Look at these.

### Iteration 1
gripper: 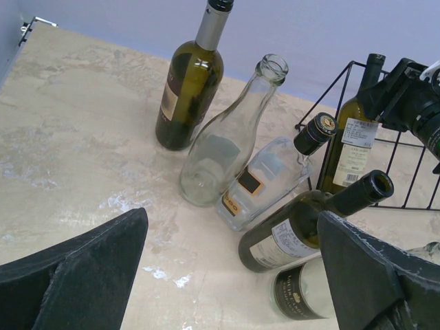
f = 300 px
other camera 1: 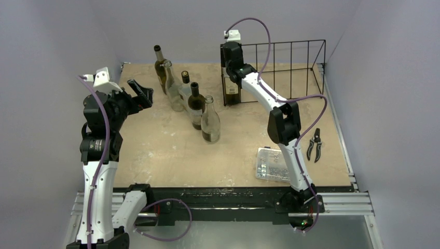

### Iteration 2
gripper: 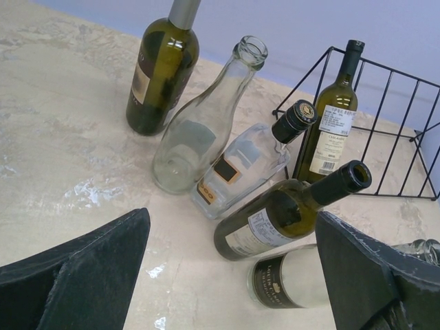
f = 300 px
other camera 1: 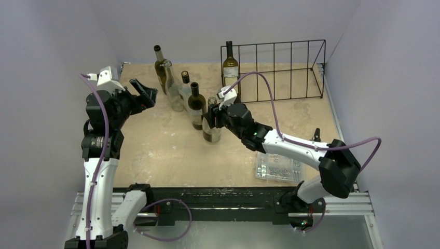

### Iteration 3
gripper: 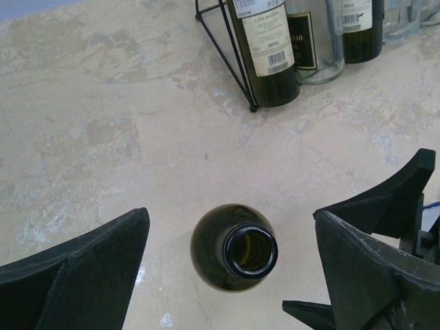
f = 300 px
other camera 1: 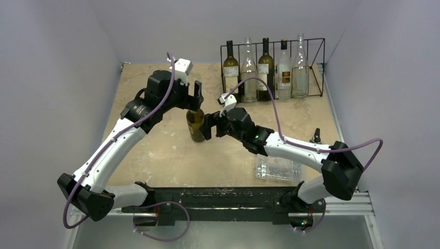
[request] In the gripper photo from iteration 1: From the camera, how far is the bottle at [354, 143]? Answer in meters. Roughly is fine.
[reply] The depth is 0.51 metres.
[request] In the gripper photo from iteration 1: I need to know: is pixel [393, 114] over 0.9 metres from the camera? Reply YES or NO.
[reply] NO
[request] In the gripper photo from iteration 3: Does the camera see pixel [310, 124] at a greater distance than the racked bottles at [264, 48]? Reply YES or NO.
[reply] YES
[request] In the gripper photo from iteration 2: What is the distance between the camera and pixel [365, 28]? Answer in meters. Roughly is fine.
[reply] Approximately 0.60 metres.
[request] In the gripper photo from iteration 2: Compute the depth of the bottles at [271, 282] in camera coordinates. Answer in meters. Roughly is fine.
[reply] About 0.41 metres from the camera.
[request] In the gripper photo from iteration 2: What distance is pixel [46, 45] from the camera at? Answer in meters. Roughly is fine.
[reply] Pixel [46, 45] sits about 0.53 metres away.
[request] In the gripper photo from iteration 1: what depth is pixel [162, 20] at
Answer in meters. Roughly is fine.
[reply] 0.60 metres from the camera.
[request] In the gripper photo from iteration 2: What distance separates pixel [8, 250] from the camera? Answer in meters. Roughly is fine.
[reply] Somewhere near 0.39 metres.
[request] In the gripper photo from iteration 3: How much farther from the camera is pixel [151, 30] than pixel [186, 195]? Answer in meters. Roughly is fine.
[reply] Roughly 0.07 metres.
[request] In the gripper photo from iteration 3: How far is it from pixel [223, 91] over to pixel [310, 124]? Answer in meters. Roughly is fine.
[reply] Around 0.15 metres.
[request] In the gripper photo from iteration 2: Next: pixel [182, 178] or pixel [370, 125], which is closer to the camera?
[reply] The closer one is pixel [182, 178].
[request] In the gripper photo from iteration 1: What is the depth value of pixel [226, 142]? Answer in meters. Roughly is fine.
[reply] The camera is 0.39 metres from pixel [226, 142].
